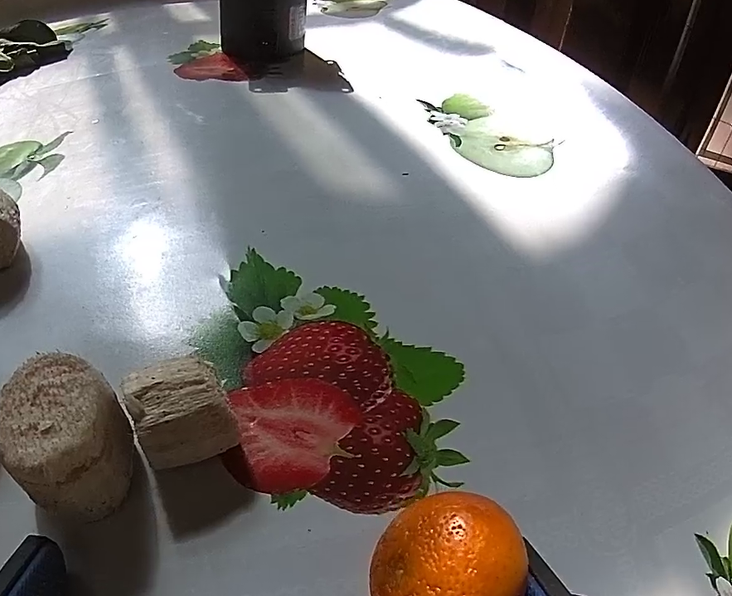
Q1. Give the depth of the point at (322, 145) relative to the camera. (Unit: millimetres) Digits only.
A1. 227

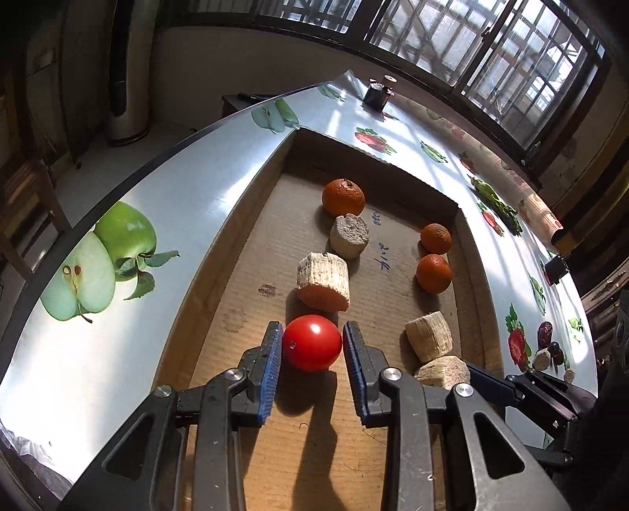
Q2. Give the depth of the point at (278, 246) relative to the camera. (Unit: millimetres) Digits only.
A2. 167

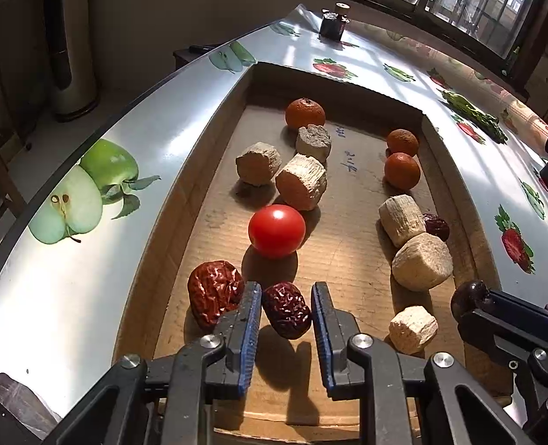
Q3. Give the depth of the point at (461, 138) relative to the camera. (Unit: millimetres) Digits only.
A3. 326

